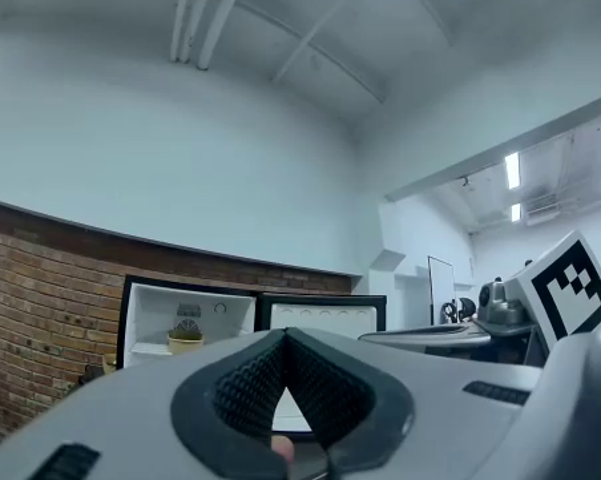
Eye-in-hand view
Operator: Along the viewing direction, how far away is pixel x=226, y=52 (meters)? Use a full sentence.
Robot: Pixel x=226, y=52 appears at a camera distance of 1.33 m.
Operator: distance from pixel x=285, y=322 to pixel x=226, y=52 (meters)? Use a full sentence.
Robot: The actual distance between pixel x=285, y=322 and pixel x=226, y=52 is close to 2.19 m.
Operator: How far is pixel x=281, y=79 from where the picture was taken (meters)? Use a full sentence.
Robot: The camera is separated from pixel x=281, y=79 by 1.67 m.
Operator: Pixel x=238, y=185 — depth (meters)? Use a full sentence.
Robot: From the viewpoint of this photo, pixel x=238, y=185 is 1.20 m away.
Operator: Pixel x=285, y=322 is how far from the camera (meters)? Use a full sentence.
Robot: From where the picture was taken, pixel x=285, y=322 is about 0.60 m away.
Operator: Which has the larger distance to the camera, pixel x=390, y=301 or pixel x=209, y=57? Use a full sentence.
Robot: As for pixel x=390, y=301 and pixel x=209, y=57, the farther away is pixel x=390, y=301.
